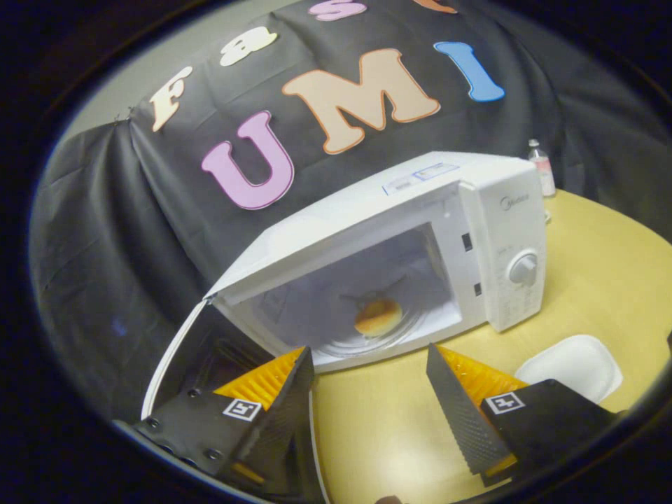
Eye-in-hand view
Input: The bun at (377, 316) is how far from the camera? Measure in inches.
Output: 13.1 in from the camera.
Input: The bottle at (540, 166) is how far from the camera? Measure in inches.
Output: 13.8 in from the camera.
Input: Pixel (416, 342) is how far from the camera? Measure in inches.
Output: 11.3 in from the camera.
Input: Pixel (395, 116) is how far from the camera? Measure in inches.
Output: 18.7 in from the camera.
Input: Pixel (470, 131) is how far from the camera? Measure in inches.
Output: 18.6 in from the camera.
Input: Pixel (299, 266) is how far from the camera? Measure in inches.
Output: 9.1 in from the camera.
